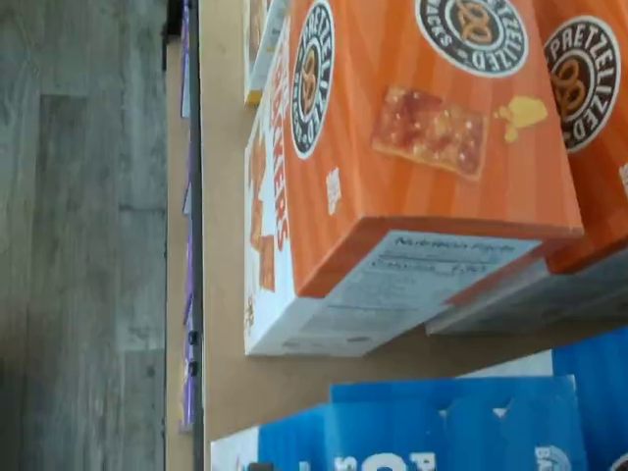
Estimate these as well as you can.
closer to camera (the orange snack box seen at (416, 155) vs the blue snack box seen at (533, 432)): the blue snack box
